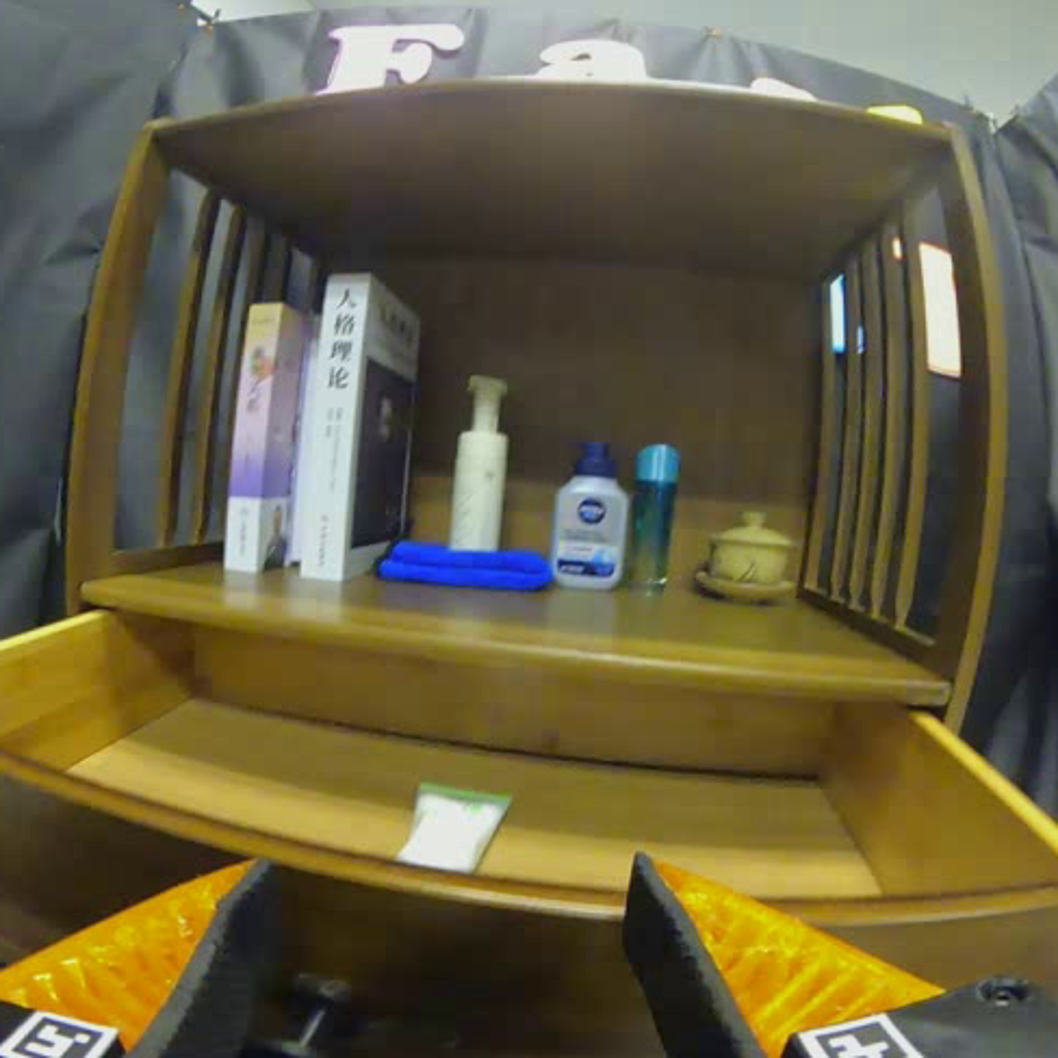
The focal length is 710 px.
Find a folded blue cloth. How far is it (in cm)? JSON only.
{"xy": [467, 566], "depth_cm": 55.2}
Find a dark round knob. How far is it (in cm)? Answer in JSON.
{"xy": [308, 1035], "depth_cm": 15.7}
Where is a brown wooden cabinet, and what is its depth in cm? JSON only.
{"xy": [543, 174], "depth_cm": 45.3}
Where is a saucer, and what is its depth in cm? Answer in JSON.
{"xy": [746, 590], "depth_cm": 56.9}
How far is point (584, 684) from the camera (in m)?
0.47
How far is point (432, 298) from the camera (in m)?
0.70
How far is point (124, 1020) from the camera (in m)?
0.07
